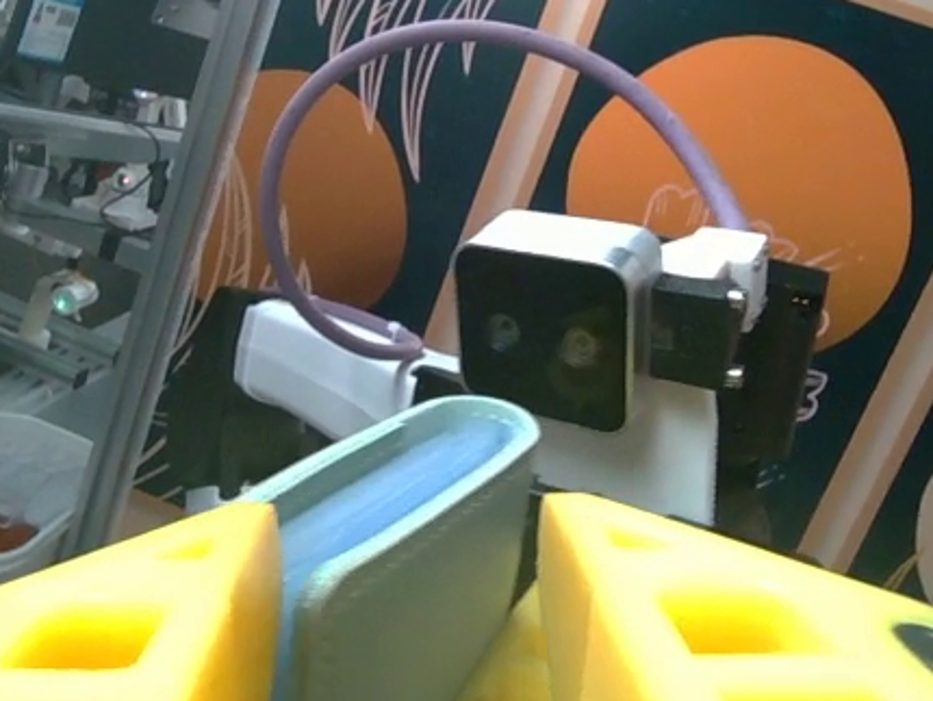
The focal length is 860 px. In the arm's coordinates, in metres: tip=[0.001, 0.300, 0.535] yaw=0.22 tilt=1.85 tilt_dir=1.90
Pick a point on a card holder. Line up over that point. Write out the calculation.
Card holder: pixel (402, 576)
Going straight down, the gripper lands at: (363, 656)
Error right in the picture ≈ 0.003 m
Error up in the picture ≈ 0.015 m
Picture right, in the arm's axes = (cos(yaw), sin(yaw)) = (cos(0.22), sin(0.22)) = (0.976, 0.218)
Picture up, in the arm's axes = (-sin(yaw), cos(yaw)) = (-0.218, 0.976)
Move = error right · picture right + error up · picture up = 0.003 · (0.976, 0.218) + 0.015 · (-0.218, 0.976) = (0.000, 0.015) m
Goal = tip + move = (0.001, 0.300) + (0.000, 0.015) = (0.001, 0.315) m
Length of the move = √(0.000² + 0.015²) = 0.015 m
Already lined up (within 0.02 m)? 0.015 < 0.02, so yes
